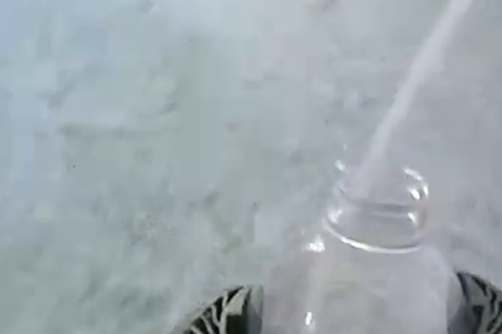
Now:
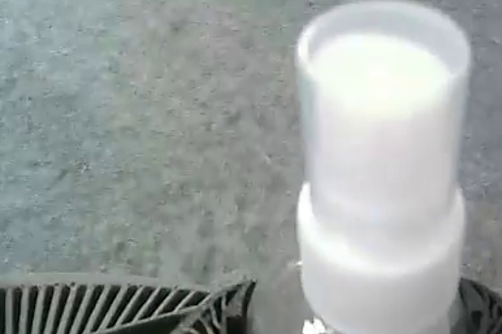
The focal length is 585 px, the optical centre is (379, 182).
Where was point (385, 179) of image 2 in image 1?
moved
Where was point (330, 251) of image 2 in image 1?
moved
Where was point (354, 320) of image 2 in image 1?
moved
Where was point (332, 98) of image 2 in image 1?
moved
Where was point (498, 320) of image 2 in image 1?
on the gripper
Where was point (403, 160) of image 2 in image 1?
moved
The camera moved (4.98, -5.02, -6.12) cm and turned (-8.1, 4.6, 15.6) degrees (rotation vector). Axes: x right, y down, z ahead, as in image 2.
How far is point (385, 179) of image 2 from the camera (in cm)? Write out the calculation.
Same point in image 1: it moved, so can't triangulate
Depth by eye ≈ 8.2 cm
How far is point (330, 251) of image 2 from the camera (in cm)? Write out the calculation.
Same point in image 1: it moved, so can't triangulate
Depth by eye ≈ 9.4 cm
